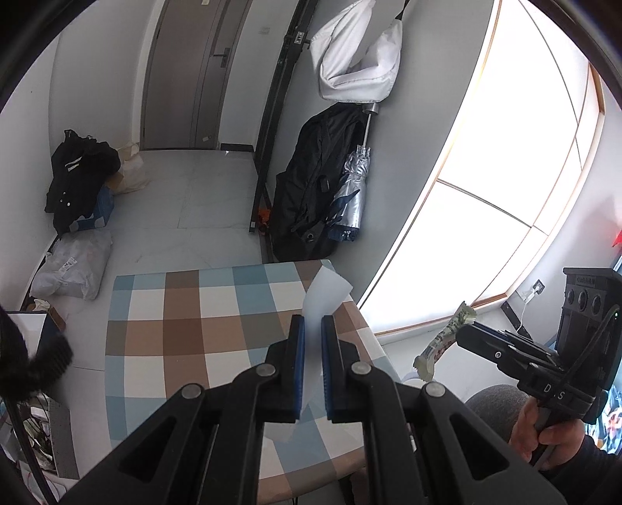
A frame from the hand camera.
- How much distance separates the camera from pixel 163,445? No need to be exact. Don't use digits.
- Four centimetres
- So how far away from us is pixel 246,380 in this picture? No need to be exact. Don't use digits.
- Seven centimetres
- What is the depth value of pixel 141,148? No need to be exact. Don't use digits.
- One hundred eighty-one centimetres
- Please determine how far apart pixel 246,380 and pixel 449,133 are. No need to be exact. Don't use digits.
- Forty-four centimetres
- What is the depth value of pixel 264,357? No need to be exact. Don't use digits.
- Thirty-three centimetres
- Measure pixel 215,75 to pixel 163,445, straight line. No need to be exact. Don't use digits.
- Two hundred fifty-six centimetres
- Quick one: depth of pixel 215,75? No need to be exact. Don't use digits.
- One hundred fifty-nine centimetres
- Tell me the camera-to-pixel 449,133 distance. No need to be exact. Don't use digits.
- Thirty-one centimetres
